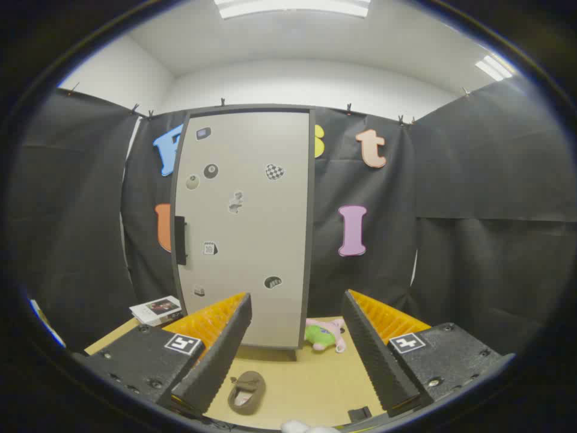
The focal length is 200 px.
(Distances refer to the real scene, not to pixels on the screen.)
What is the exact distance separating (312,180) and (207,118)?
0.392m

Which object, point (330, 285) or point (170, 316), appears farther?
point (330, 285)

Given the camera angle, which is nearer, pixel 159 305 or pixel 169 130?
pixel 159 305

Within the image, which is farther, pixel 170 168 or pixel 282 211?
pixel 170 168

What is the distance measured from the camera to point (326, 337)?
0.600m

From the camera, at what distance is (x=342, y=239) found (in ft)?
3.427

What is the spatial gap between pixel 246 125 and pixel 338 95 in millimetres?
1022

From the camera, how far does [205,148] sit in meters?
0.494

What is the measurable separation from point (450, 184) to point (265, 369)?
1.293 metres

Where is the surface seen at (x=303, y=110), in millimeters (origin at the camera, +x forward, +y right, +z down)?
(493, 42, -351)

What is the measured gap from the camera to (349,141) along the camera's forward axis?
3.503ft

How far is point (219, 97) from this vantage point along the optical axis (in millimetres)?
1125

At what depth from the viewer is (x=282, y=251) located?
49.2cm

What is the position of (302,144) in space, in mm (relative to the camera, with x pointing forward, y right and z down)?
(491, 35, -221)

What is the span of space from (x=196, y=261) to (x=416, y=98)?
1.933 metres

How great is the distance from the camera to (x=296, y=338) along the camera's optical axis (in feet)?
1.646

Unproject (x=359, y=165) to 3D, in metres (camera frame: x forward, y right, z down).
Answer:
(1.057, 0.406, -0.341)

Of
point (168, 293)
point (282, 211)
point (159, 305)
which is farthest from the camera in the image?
point (168, 293)

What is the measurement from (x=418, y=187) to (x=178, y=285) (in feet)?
4.406

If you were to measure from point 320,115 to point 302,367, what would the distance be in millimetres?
1455

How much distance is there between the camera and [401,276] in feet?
3.448

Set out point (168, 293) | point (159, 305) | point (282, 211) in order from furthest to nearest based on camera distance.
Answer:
point (168, 293) → point (159, 305) → point (282, 211)

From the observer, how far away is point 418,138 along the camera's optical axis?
3.276 feet
